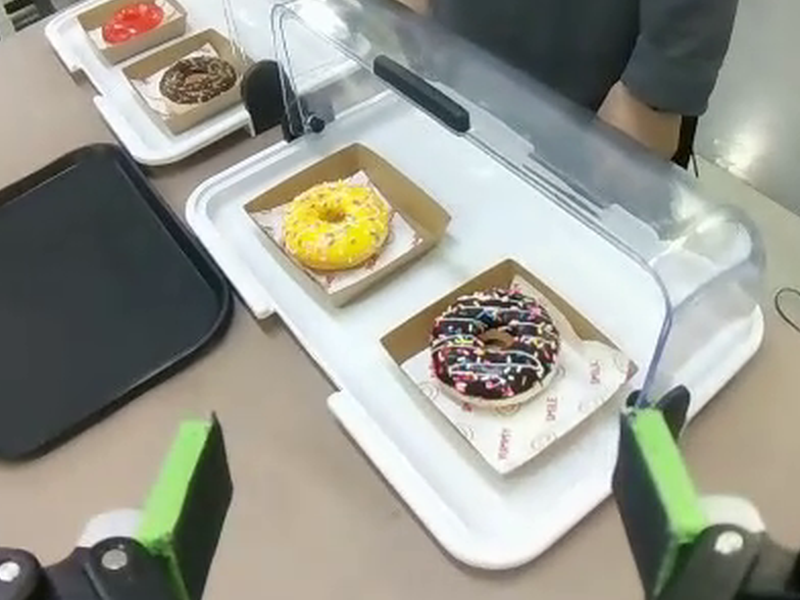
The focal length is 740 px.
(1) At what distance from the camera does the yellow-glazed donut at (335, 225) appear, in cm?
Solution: 60.5 centimeters.
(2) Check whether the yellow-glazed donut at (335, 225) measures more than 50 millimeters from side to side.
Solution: Yes.
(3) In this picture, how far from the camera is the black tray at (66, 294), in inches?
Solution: 25.1 inches.
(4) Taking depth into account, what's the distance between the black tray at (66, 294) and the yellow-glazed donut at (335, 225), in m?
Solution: 0.267 meters.
